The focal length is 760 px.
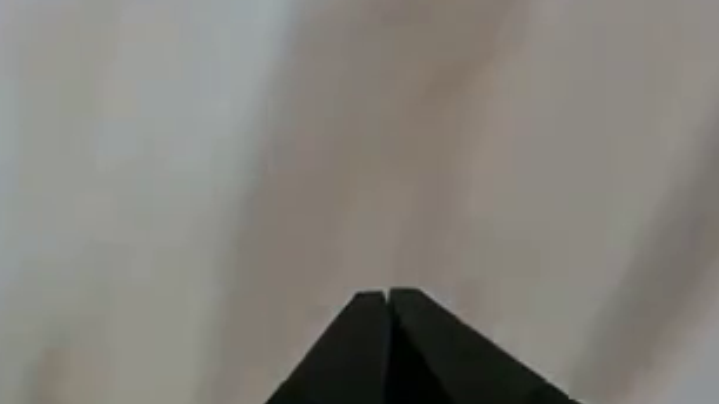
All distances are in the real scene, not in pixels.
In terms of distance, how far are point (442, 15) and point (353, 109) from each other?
29mm

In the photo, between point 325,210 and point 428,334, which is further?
point 325,210

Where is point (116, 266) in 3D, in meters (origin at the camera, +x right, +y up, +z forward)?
(-0.067, -0.018, 0.205)

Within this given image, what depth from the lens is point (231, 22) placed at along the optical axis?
0.172 m

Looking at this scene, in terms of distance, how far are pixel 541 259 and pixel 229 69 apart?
3.27 inches

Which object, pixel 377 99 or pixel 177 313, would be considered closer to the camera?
pixel 377 99

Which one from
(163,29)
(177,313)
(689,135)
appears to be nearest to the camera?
(689,135)

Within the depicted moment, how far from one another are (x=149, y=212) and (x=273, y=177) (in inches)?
1.49

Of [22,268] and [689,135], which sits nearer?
[689,135]

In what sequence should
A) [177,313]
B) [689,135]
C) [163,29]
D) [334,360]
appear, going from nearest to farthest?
[334,360], [689,135], [163,29], [177,313]

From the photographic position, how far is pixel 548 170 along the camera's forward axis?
0.164 meters

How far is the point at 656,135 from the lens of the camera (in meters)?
0.156

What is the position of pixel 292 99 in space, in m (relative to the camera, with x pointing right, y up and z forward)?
(-0.016, 0.024, 0.174)

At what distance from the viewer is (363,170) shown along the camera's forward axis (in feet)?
0.576

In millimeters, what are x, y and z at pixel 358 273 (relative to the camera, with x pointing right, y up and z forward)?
(-1, -17, 185)

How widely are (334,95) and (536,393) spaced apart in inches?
4.26

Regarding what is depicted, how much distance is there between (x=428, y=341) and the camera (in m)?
0.087

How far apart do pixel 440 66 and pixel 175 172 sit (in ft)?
0.237

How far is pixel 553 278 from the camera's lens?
172 mm

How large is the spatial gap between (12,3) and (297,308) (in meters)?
0.106

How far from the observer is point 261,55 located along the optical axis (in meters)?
0.173

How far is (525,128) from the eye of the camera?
6.39 inches

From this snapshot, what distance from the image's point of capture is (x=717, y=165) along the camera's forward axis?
0.155 metres
